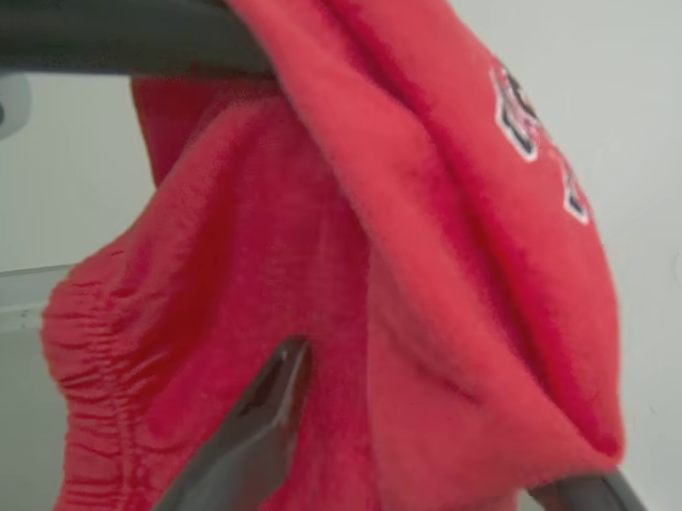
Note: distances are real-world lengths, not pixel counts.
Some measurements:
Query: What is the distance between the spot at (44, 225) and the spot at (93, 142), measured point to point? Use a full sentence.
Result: Measured point to point, the spot at (44, 225) and the spot at (93, 142) are 5.4 in apart.
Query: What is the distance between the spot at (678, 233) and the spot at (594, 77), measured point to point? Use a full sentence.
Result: Measured point to point, the spot at (678, 233) and the spot at (594, 77) are 7.8 in apart.
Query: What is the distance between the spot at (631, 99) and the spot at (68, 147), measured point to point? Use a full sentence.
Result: Measured point to point, the spot at (631, 99) and the spot at (68, 147) are 27.8 in apart.
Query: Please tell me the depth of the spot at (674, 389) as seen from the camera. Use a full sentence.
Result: From the viewpoint of this photo, the spot at (674, 389) is 17.8 in away.
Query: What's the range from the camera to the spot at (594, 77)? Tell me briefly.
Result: The spot at (594, 77) sits 20.5 in from the camera.
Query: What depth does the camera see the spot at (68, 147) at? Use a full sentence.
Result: The spot at (68, 147) lies at roughly 28.4 in from the camera.
